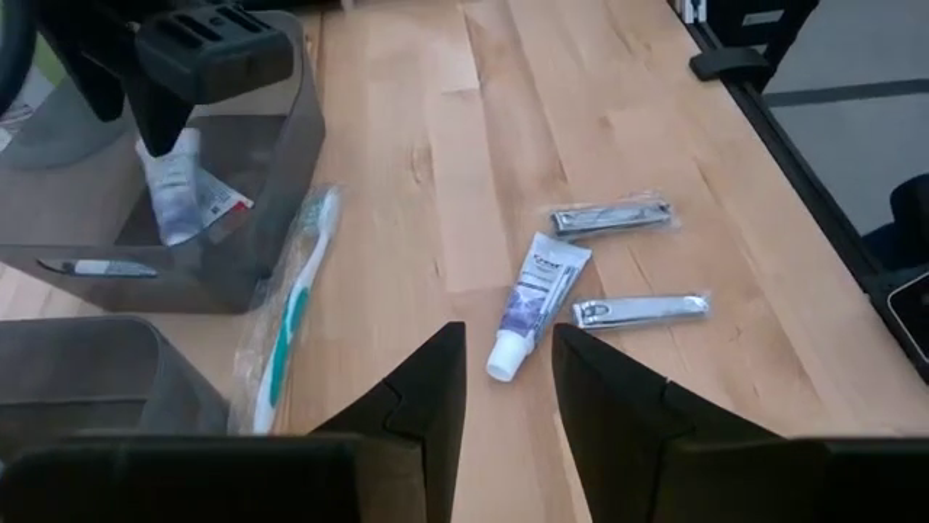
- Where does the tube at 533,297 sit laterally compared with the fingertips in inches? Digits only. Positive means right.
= +1.0
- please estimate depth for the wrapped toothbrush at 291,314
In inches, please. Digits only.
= 10.8
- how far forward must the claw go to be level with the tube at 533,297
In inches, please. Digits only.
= 5.7
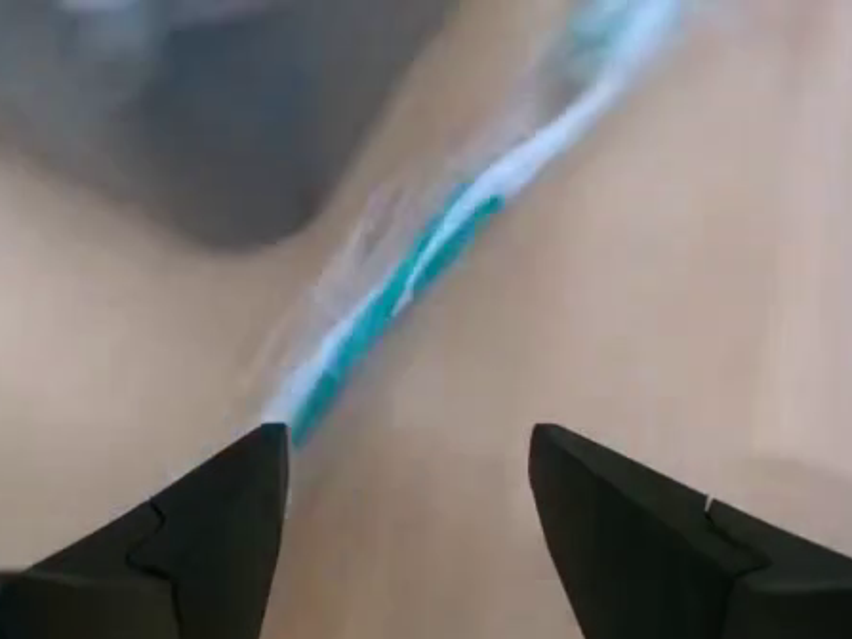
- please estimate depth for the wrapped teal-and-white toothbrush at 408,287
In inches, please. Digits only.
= 5.3
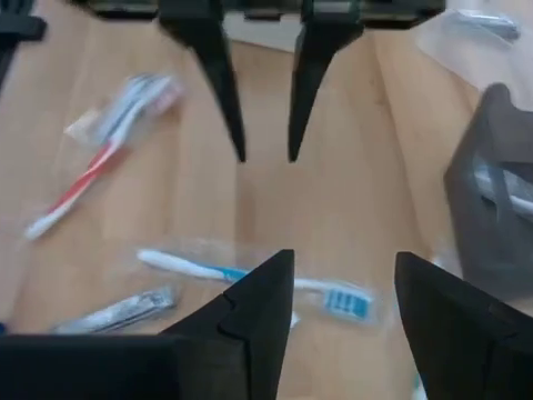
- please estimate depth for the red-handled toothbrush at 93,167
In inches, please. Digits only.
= 10.5
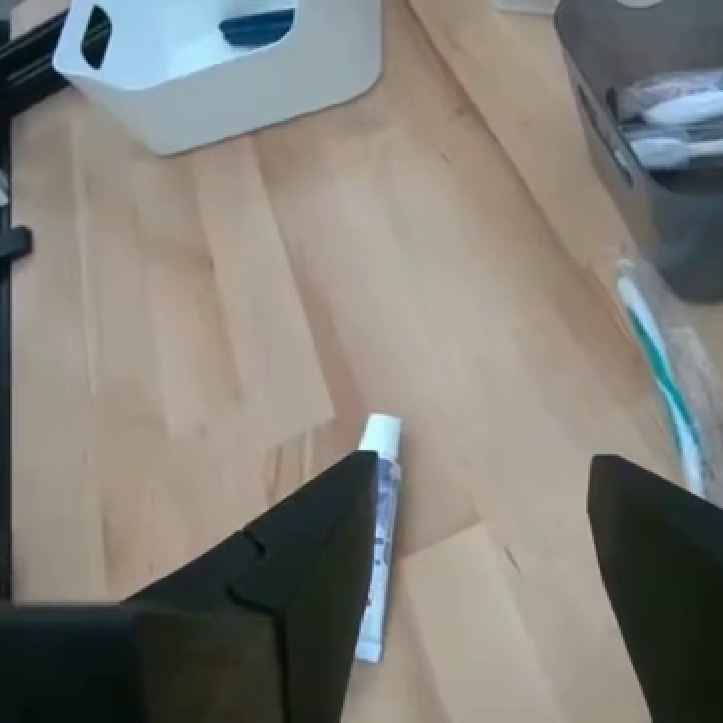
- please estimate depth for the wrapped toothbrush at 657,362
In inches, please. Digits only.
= 11.0
